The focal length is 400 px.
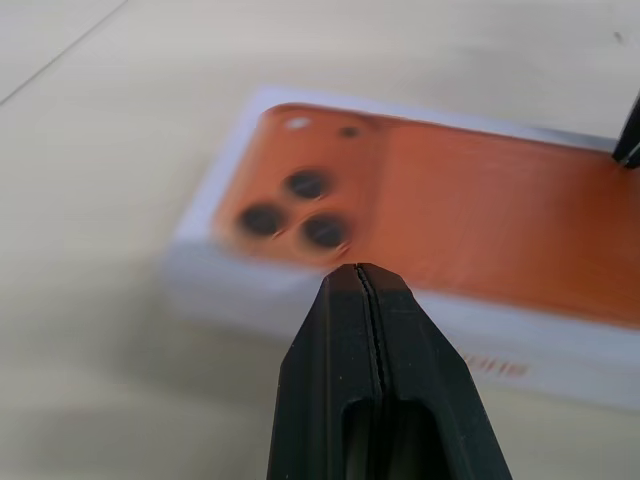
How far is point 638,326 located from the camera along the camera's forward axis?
9.9 centimetres

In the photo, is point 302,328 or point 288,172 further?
point 288,172

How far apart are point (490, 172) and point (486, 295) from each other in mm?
44

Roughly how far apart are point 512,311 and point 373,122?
2.96 inches

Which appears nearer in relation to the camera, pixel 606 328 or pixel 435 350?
pixel 435 350

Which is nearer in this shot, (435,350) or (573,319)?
(435,350)

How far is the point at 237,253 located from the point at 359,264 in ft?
0.115

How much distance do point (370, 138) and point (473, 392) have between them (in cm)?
9.2

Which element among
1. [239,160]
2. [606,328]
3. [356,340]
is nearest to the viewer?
[356,340]

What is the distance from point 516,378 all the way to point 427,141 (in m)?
0.076

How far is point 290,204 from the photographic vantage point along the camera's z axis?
0.378 feet

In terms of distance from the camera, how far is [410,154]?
0.126 metres

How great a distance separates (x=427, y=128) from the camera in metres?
0.132

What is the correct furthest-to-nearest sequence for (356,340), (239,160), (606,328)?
(239,160) > (606,328) > (356,340)

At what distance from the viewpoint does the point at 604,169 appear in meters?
0.127

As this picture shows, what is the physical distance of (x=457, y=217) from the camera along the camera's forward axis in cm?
11.3

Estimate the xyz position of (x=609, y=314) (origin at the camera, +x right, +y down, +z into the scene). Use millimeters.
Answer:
(74, 19, 100)

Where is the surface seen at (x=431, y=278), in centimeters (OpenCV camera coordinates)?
(2.9, 0.9, 10.1)

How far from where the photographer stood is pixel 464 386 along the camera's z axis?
61mm

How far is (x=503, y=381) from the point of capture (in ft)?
0.353

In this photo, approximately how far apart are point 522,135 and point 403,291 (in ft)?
0.298

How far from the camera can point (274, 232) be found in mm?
109

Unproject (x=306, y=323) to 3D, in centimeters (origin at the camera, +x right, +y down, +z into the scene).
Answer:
(-0.2, 1.5, 7.1)
